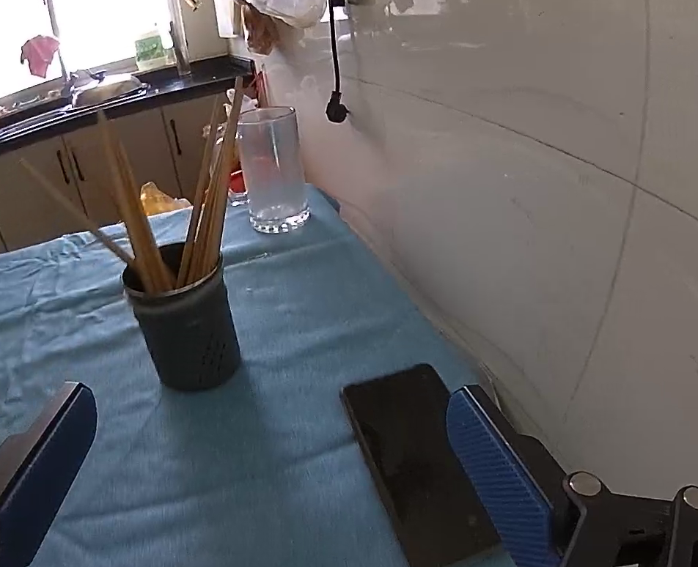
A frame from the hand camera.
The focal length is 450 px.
By my estimate, point column 538, row 19 is 305 mm from the camera.
The camera sees point column 6, row 200 at a depth of 1241 mm.
The distance from point column 257, row 497 to point column 538, row 19 is 418 mm.
Point column 6, row 200 and point column 374, row 111 are 1378 mm apart.
Of point column 257, row 497 and point column 483, row 61, the more distant from the viewpoint is point column 483, row 61.
From where the picture was taken, point column 89, row 156 is about 1306 mm away.
Along the camera's viewing axis, point column 203, row 391 is 342 mm out.
